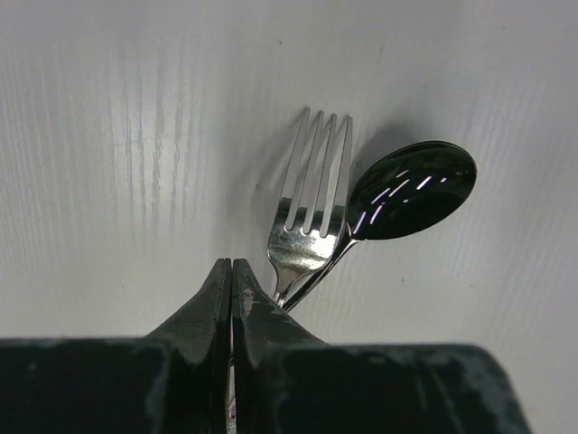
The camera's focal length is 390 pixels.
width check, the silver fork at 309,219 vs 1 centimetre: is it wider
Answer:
yes
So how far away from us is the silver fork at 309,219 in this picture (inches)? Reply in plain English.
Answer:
From where the picture was taken, the silver fork at 309,219 is about 6.6 inches away.
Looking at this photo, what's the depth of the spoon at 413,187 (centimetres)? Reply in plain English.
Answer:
The spoon at 413,187 lies at roughly 14.6 centimetres from the camera.
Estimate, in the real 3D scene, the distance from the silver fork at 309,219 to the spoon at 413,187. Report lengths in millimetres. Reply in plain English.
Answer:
In the real scene, the silver fork at 309,219 and the spoon at 413,187 are separated by 43 millimetres, point to point.
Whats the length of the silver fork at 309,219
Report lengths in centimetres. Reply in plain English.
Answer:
Taking its longest dimension, the silver fork at 309,219 measures about 8.1 centimetres.
